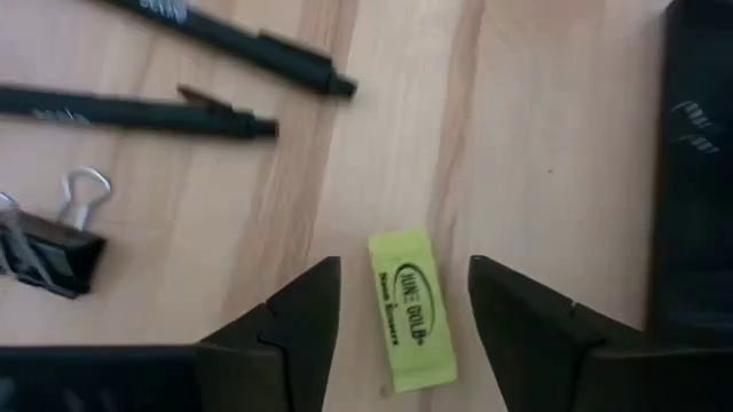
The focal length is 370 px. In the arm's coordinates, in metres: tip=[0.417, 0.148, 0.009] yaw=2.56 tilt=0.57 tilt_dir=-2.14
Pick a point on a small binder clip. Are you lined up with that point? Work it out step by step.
Small binder clip: pixel (47, 247)
Spot straight below the gripper: (400, 271)
Error right in the image ≈ -0.106 m
Error up in the image ≈ 0.006 m
Image right, in the arm's axes = (cos(yaw), sin(yaw)) = (cos(2.56), sin(2.56)) = (-0.836, 0.549)
Image up, in the arm's axes = (-sin(yaw), cos(yaw)) = (-0.549, -0.836)
Move = error right × image right + error up × image up = -0.106 × (-0.836, 0.549) + 0.006 × (-0.549, -0.836) = (0.085, -0.063) m
Goal = tip + move = (0.417, 0.148) + (0.085, -0.063) = (0.502, 0.085) m
Length of the move = √(0.085² + (-0.063)²) = 0.106 m
Lined up (within 0.02 m)? 0.106 ≥ 0.02, so no
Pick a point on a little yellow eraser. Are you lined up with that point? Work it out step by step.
Little yellow eraser: pixel (409, 308)
Spot straight below the gripper: (400, 271)
Error right in the image ≈ 0.003 m
Error up in the image ≈ -0.012 m
Image right, in the arm's axes = (cos(yaw), sin(yaw)) = (cos(2.56), sin(2.56)) = (-0.836, 0.549)
Image up, in the arm's axes = (-sin(yaw), cos(yaw)) = (-0.549, -0.836)
Move = error right × image right + error up × image up = 0.003 × (-0.836, 0.549) + (-0.012) × (-0.549, -0.836) = (0.004, 0.012) m
Goal = tip + move = (0.417, 0.148) + (0.004, 0.012) = (0.421, 0.160) m
Length of the move = √(0.004² + 0.012²) = 0.013 m
Lined up (within 0.02 m)? 0.013 < 0.02, so yes
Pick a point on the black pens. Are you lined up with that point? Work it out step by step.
Black pens: pixel (136, 112)
Spot straight below the gripper: (400, 271)
Error right in the image ≈ -0.088 m
Error up in the image ≈ 0.052 m
Image right, in the arm's axes = (cos(yaw), sin(yaw)) = (cos(2.56), sin(2.56)) = (-0.836, 0.549)
Image up, in the arm's axes = (-sin(yaw), cos(yaw)) = (-0.549, -0.836)
Move = error right × image right + error up × image up = -0.088 × (-0.836, 0.549) + 0.052 × (-0.549, -0.836) = (0.045, -0.092) m
Goal = tip + move = (0.417, 0.148) + (0.045, -0.092) = (0.462, 0.056) m
Length of the move = √(0.045² + (-0.092)²) = 0.102 m
Lined up (within 0.02 m)? 0.102 ≥ 0.02, so no
